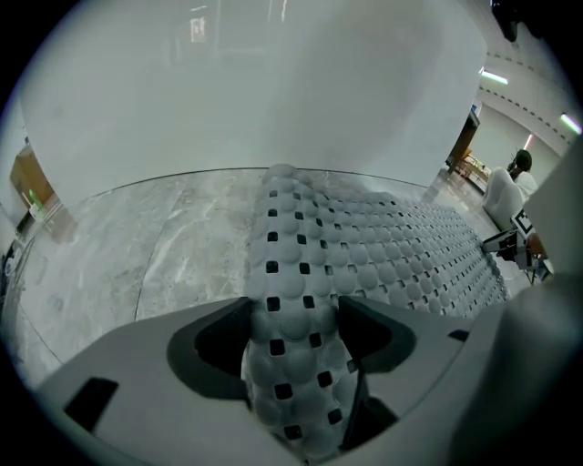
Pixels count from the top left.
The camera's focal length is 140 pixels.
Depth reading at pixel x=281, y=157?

248 mm

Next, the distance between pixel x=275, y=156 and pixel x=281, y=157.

11 mm

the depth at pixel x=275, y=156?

245 mm

